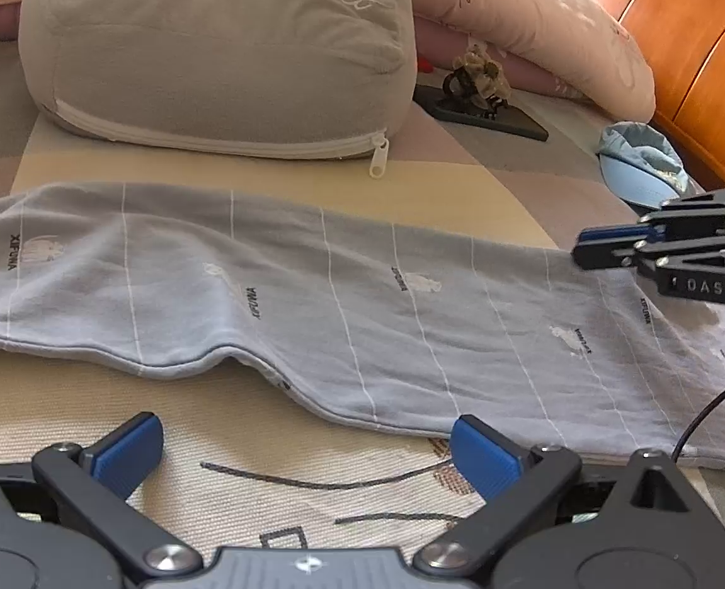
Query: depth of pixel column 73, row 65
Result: 214 millimeters
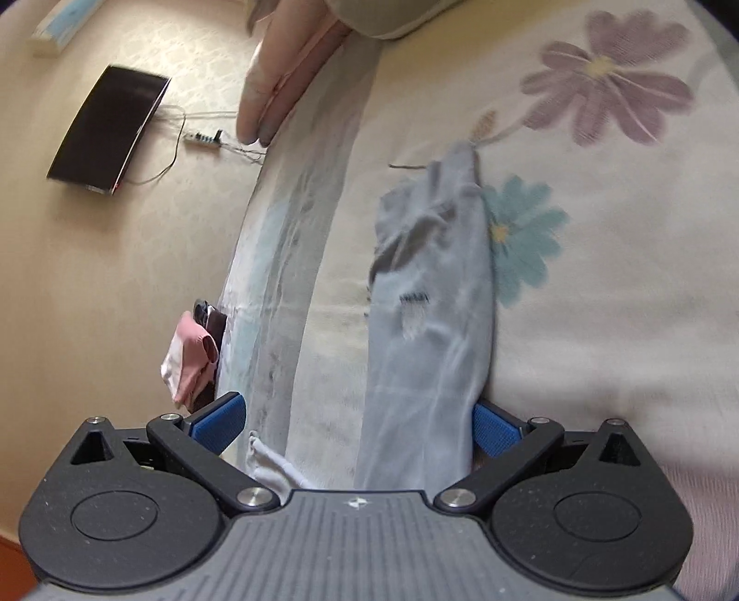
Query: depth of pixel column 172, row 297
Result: 1521 millimeters
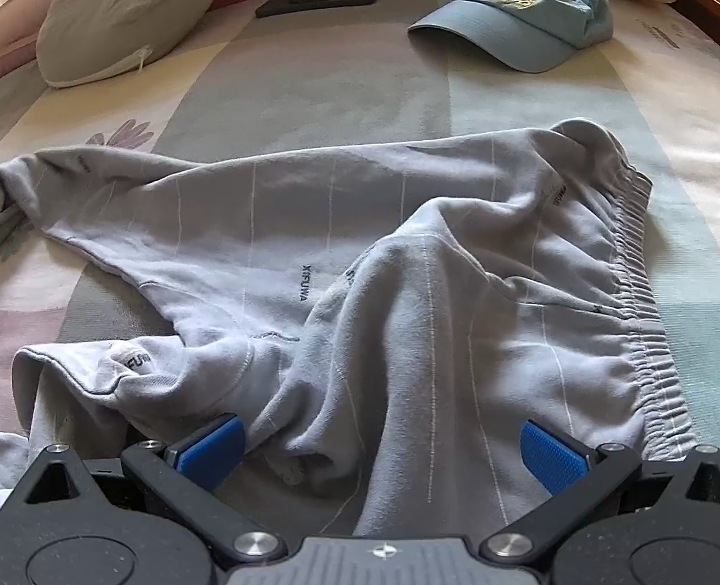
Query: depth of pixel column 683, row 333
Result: 174 millimeters
